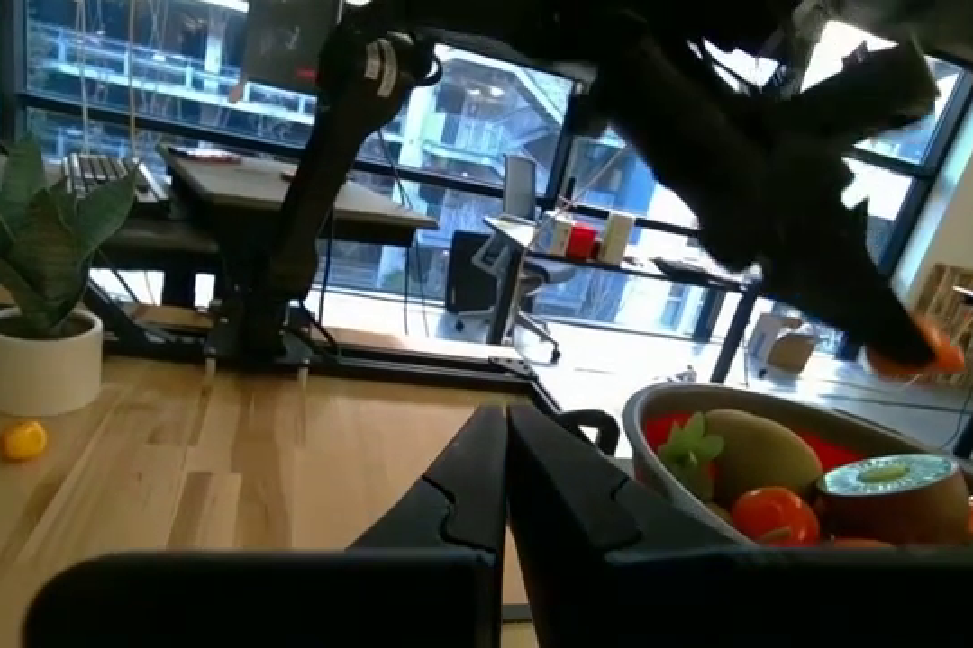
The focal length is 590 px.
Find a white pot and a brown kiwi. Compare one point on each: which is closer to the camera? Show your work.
White pot: at (38, 371), depth ≈ 51.9 cm
Brown kiwi: at (766, 458), depth ≈ 26.5 cm
Depths: 26.5 < 51.9
Closer: brown kiwi
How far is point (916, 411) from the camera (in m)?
3.922
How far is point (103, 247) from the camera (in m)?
0.917
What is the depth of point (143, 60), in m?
3.175
